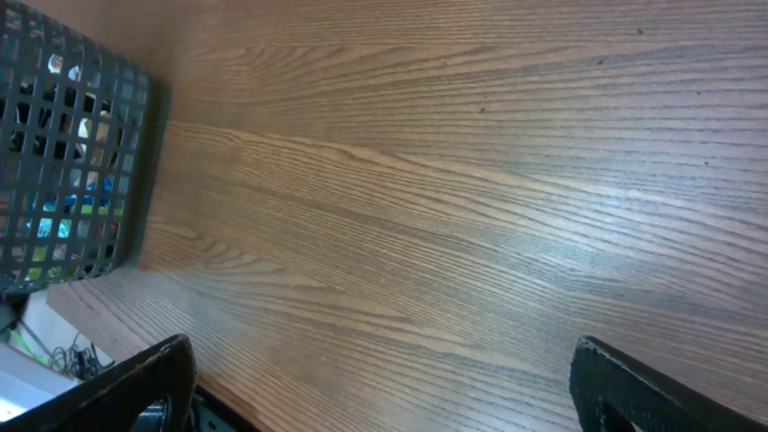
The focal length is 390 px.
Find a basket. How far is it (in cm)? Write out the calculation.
Location: (81, 108)
Endpoints: (84, 37), (84, 277)
Size in pixels = 277 - 37 = 240 px
Actual size ≈ 35.0 cm
Distance from the camera = focal length × actual size / size in pixels = 390 × 35.0 / 240 = 56.9 cm
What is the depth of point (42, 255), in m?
0.530
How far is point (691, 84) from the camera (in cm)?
29.9
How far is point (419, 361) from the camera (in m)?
0.390
